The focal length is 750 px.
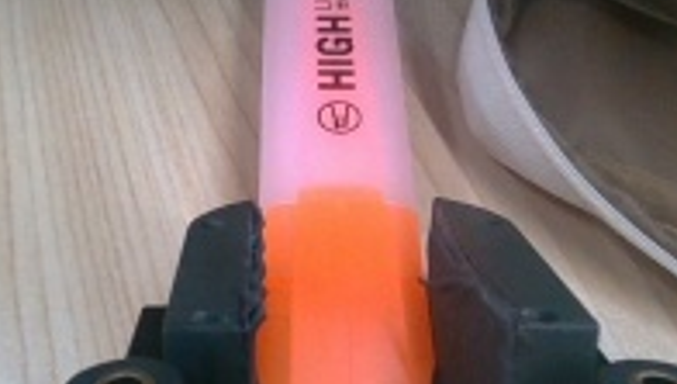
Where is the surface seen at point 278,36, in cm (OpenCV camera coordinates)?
(-1.0, -2.5, 12.2)

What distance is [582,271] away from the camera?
13.9 cm

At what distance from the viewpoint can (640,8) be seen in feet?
0.527

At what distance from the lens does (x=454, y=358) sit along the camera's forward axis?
0.270 feet

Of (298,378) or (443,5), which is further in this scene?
(443,5)

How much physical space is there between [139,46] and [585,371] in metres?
0.125

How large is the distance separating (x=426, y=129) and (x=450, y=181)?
0.013 meters

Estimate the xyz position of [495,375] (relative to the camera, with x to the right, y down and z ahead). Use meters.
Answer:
(0.014, 0.017, 0.071)

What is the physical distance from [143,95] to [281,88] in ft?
0.186

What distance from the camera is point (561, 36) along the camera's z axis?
0.156 meters

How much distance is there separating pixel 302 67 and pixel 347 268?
0.121 ft

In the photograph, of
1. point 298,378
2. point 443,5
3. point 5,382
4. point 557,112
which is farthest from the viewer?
point 443,5

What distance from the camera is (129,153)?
0.150m

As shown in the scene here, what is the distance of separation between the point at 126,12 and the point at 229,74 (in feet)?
0.101

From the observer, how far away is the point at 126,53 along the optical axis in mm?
163

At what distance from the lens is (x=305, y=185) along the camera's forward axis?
0.097 meters

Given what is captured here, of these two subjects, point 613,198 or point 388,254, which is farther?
point 613,198

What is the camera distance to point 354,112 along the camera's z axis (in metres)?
0.104

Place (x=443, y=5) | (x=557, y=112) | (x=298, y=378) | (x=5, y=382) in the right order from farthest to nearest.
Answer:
1. (x=443, y=5)
2. (x=557, y=112)
3. (x=5, y=382)
4. (x=298, y=378)

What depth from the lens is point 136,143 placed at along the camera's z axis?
15.1cm

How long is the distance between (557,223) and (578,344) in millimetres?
78

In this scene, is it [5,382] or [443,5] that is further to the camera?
[443,5]

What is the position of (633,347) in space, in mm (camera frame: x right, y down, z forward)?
(50, 27, 132)
